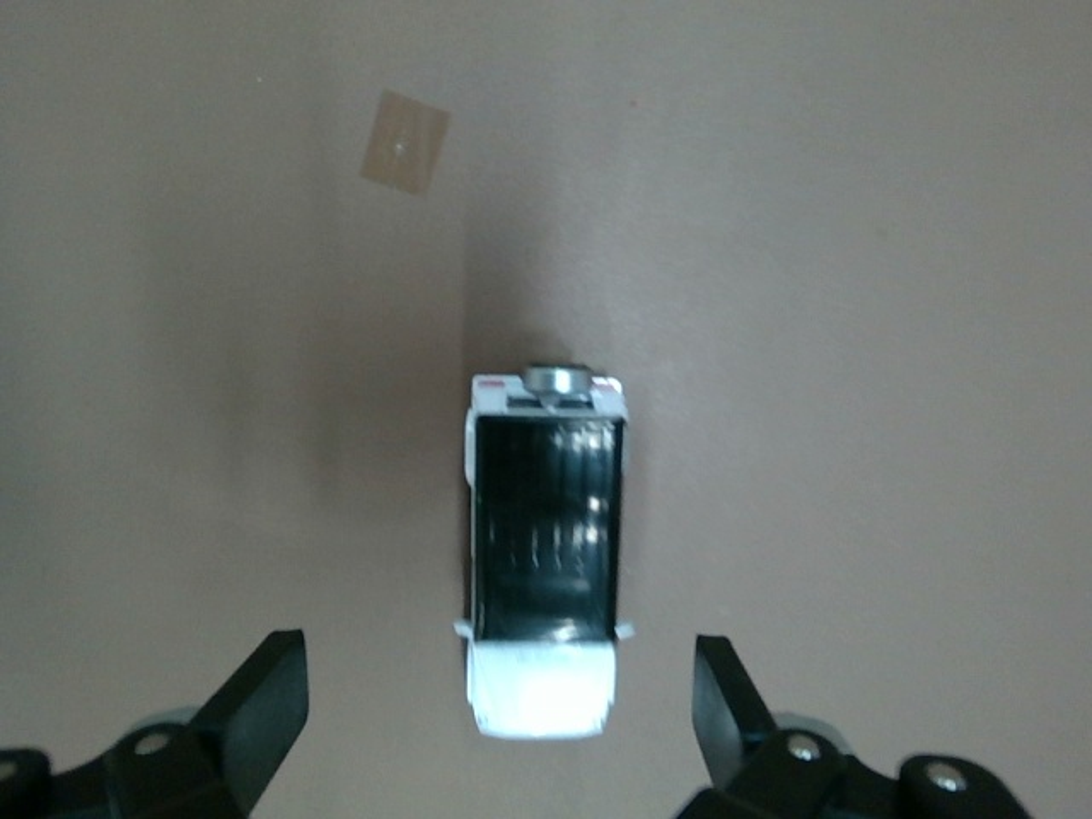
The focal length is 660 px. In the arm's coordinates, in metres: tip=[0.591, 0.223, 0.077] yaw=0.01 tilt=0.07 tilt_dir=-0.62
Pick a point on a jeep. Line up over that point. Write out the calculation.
Jeep: at (546, 563)
Spot straight below the gripper: (506, 599)
Gap right in the image ~ 0.012 m
Gap up in the image ~ 0.011 m
Image right, in the arm's axes = (cos(yaw), sin(yaw)) = (cos(0.01), sin(0.01)) = (1.000, 0.010)
Image up, in the arm's axes = (-sin(yaw), cos(yaw)) = (-0.010, 1.000)
Move = gap right * image right + gap up * image up = 0.012 * (1.000, 0.010) + 0.011 * (-0.010, 1.000) = (0.012, 0.011) m
Goal = tip + move = (0.591, 0.223) + (0.012, 0.011) = (0.603, 0.234) m
Length of the move = sqrt(0.012**2 + 0.011**2) = 0.016 m
Lined up to begin with (within 0.02 m)? 0.016 < 0.02, so yes
